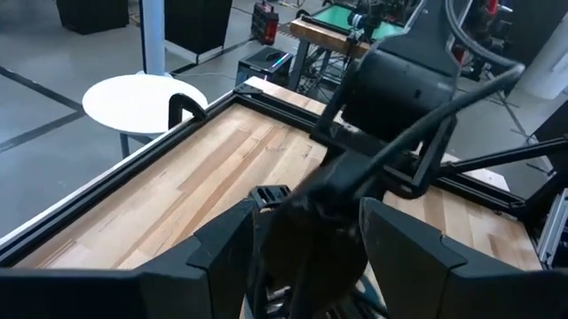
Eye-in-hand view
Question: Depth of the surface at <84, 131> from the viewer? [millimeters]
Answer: 1781 millimeters.

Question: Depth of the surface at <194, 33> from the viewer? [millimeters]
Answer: 2933 millimeters.

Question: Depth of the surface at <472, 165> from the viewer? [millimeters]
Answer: 610 millimeters.

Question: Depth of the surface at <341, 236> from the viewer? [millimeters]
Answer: 144 millimeters.

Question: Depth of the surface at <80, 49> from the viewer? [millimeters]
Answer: 2615 millimeters.

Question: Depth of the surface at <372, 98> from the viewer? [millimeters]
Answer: 188 millimeters.

